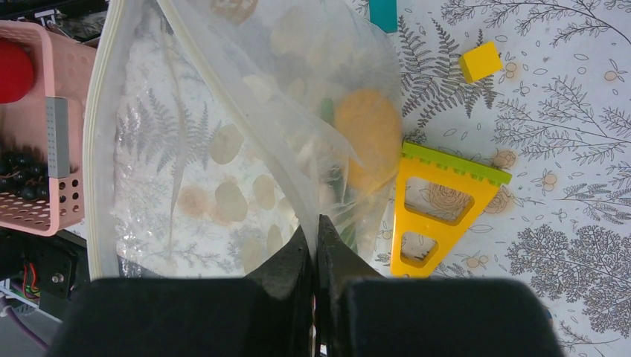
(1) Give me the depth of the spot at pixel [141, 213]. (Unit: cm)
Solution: That's 40.6 cm.
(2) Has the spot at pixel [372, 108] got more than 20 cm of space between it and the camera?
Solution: yes
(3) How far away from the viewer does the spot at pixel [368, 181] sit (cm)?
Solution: Close to 30.3 cm.
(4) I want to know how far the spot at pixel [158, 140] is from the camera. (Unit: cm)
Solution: 38.1 cm, roughly.
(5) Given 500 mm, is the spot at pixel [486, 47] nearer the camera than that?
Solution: yes
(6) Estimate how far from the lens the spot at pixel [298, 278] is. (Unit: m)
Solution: The camera is 0.080 m from the spot at pixel [298, 278].
